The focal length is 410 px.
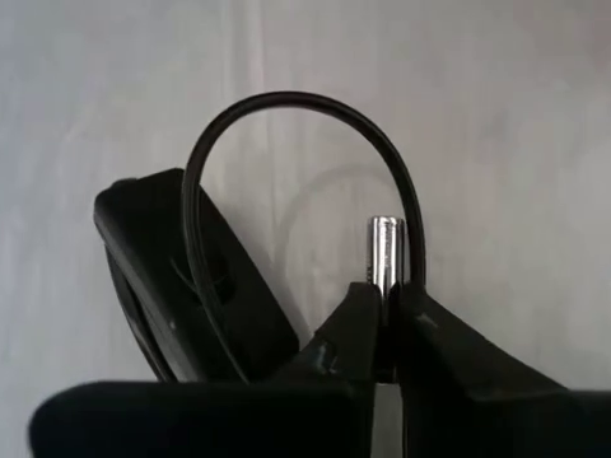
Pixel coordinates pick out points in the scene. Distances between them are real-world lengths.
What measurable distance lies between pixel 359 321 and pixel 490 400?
32 mm

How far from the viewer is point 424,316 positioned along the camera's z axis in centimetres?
8.2

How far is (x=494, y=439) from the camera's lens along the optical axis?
1.83 inches

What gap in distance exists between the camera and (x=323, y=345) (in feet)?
0.23

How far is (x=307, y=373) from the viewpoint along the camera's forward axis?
2.40 inches

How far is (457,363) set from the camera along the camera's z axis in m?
0.06

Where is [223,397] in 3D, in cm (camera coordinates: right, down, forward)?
(-0.7, 1.4, 3.5)

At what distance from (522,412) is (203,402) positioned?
0.03 metres

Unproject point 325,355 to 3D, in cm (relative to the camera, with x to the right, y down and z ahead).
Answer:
(0.3, 2.0, 6.6)

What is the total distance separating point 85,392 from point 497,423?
4.3cm

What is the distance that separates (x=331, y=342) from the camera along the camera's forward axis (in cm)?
7.1

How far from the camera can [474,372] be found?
0.196 feet

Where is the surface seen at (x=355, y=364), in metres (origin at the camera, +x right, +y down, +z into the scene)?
(0.008, 0.021, 0.063)

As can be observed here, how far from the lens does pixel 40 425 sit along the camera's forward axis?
3.8 cm

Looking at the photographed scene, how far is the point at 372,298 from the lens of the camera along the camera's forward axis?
0.09 m
